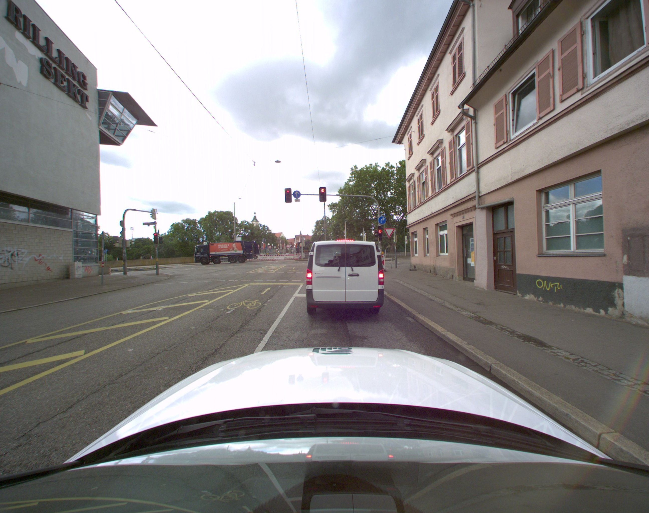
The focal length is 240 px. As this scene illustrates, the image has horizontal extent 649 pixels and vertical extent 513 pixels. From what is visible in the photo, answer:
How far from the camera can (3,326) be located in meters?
5.75

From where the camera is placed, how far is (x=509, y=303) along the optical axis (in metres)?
6.79

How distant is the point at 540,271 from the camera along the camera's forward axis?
6763 mm

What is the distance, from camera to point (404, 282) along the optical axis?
1179 centimetres

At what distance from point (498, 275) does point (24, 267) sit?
932 inches

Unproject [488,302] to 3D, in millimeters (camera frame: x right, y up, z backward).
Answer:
(4577, -1353, -6955)

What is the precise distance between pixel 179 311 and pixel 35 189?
1446 centimetres

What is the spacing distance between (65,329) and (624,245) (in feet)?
38.0

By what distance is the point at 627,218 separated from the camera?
4776 millimetres

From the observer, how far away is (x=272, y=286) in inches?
441

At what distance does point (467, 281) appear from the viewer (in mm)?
10698

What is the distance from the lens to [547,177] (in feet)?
21.2

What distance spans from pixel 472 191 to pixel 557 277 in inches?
186

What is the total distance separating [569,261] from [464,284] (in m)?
4.42

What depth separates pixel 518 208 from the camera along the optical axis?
7491 millimetres

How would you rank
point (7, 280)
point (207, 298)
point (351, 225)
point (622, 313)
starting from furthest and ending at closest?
1. point (351, 225)
2. point (7, 280)
3. point (207, 298)
4. point (622, 313)

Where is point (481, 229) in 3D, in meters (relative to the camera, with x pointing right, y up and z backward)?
(5.82, 0.97, -9.28)

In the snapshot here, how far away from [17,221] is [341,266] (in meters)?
19.1

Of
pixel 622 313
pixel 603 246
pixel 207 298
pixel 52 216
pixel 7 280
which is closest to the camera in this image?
pixel 622 313

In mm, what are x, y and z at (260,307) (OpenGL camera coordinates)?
(-1965, -1488, -6957)

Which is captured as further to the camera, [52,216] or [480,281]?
[52,216]

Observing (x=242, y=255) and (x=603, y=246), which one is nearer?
(x=603, y=246)

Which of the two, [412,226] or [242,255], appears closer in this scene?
[412,226]
